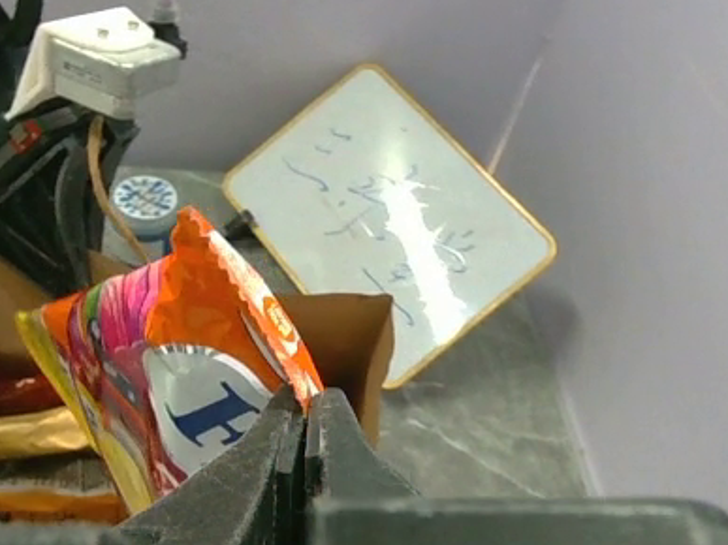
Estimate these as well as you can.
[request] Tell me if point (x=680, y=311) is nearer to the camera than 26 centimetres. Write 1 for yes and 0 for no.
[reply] 0
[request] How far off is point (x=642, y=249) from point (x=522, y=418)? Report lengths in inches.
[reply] Around 7.7 inches
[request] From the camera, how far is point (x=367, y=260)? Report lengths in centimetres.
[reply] Around 72.0 centimetres
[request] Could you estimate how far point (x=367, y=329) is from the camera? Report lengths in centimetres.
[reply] Around 41.0 centimetres
